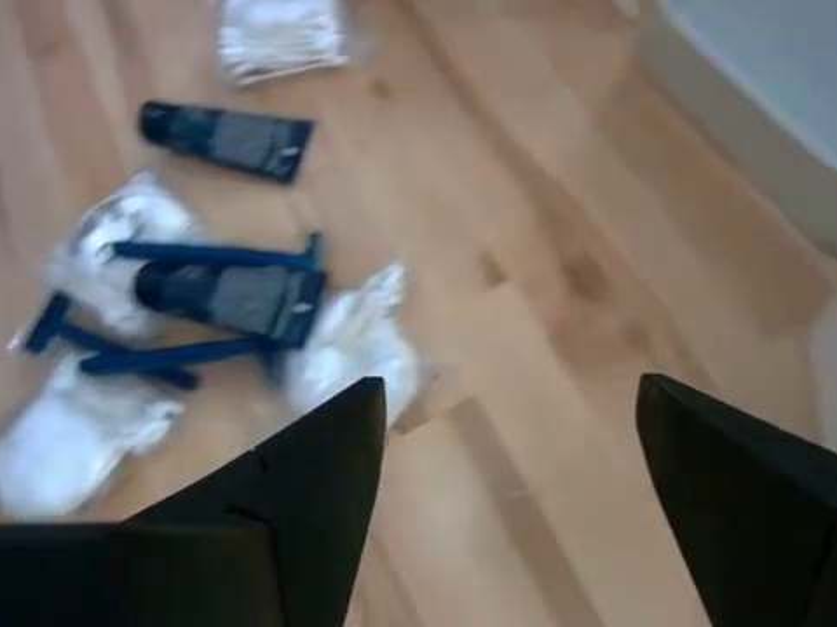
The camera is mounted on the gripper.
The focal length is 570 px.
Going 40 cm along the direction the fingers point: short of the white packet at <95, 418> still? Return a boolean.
False
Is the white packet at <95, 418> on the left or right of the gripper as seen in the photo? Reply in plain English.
To center on the white packet at <95, 418>, the arm must translate left.
